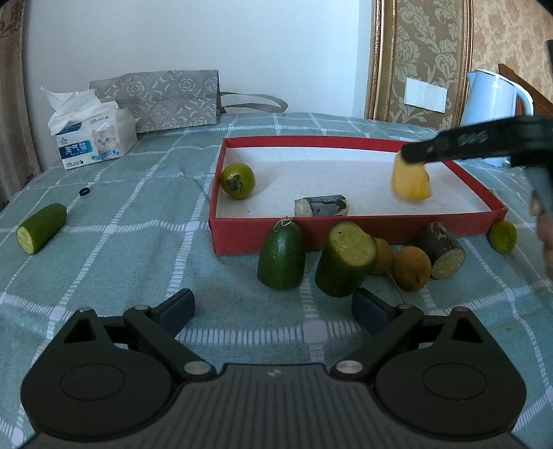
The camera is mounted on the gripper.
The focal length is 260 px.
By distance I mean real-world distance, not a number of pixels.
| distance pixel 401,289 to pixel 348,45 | 0.798 metres |
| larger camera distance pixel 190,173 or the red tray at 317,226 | pixel 190,173 |
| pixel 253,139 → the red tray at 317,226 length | 0.196 metres |
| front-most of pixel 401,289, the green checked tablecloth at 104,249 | pixel 401,289 |
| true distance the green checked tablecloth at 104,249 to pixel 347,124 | 0.550 metres |
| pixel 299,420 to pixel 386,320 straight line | 0.072 metres |
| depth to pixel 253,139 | 0.327 metres |
